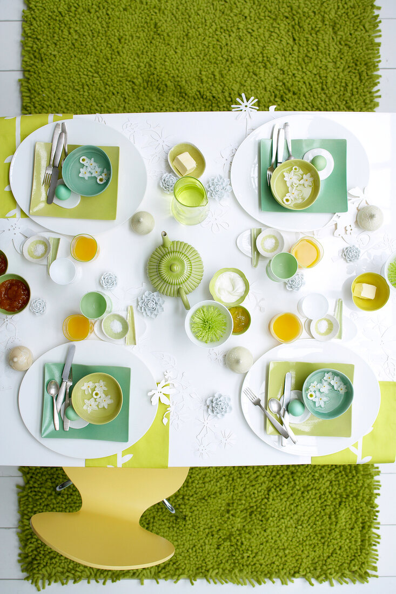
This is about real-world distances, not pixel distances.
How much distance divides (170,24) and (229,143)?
104 cm

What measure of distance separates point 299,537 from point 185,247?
1.31 m

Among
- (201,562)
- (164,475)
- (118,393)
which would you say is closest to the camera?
(118,393)

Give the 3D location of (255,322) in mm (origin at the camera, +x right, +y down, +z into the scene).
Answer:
(148, 65, 1010)

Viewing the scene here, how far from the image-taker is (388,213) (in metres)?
1.04

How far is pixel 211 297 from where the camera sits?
1.01m

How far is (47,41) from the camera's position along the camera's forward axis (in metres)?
1.71

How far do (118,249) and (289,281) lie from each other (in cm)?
46

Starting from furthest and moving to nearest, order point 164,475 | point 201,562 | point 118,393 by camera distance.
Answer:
1. point 201,562
2. point 164,475
3. point 118,393

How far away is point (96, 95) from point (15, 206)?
90cm

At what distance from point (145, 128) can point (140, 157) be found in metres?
0.09

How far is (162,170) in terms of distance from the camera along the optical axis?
1.04 metres

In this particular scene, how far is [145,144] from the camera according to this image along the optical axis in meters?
1.05

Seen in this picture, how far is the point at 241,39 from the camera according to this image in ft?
5.57

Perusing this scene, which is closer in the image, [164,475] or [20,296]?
[20,296]

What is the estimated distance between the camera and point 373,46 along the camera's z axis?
1.71m

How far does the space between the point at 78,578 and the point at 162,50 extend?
2.22m

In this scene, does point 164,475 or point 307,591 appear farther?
point 307,591

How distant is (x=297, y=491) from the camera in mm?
1583

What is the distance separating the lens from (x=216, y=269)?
1.02 m

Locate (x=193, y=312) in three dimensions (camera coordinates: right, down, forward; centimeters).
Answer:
(-1, 4, 95)

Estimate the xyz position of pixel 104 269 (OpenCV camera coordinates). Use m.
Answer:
(-0.25, -0.07, 1.03)

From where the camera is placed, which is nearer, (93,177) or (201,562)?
(93,177)
